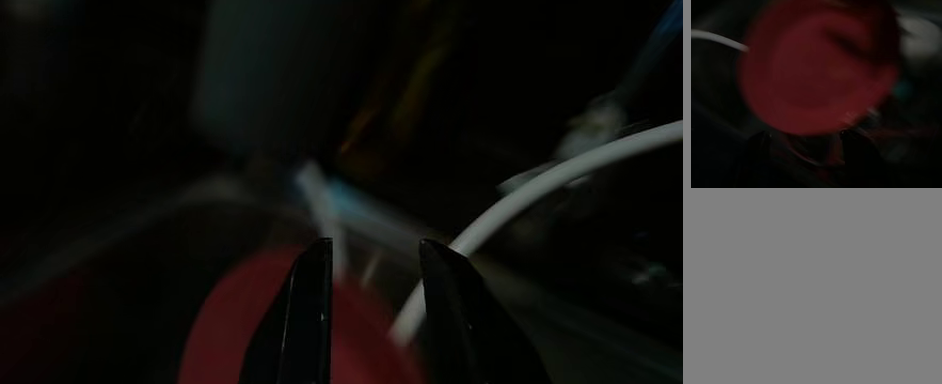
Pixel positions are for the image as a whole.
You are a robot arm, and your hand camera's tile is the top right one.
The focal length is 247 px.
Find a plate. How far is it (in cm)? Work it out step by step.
Position in the image: (817, 56)
Endpoints: (739, 60), (899, 55)
Size in the image = sqrt((899 - 739)^2 + (60 - 55)^2) = 160 px
Real size ≈ 19.9 cm
Distance = focal length * real size / size in the image = 247 * 19.9 / 160 = 30.7 cm
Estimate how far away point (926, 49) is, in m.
0.438
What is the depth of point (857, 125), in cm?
36.2
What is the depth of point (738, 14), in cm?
36.8
